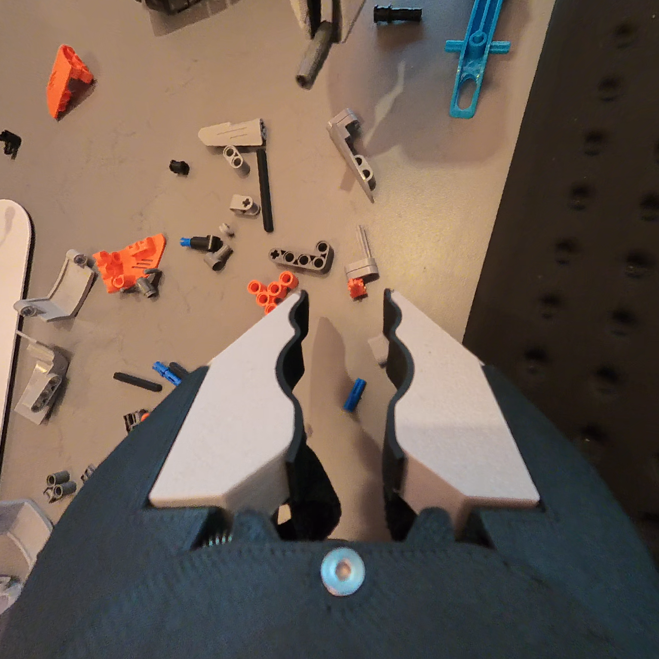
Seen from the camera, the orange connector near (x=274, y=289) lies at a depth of 7 inches.
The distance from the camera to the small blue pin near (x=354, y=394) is 6 inches.
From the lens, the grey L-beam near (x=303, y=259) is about 7 inches away.
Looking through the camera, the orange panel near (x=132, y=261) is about 8 inches away.
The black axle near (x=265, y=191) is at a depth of 7 inches.
